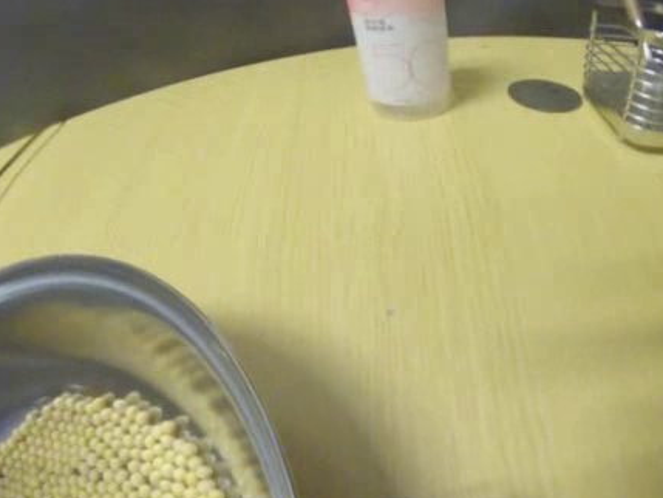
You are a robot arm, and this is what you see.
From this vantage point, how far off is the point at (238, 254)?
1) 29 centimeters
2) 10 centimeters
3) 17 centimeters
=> 1
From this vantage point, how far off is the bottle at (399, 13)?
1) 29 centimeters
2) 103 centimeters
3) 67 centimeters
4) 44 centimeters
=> 1
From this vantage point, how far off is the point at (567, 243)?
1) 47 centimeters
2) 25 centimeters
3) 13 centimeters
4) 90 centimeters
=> 2
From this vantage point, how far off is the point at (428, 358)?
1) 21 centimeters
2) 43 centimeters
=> 1
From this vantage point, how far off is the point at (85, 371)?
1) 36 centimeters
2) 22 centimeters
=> 2
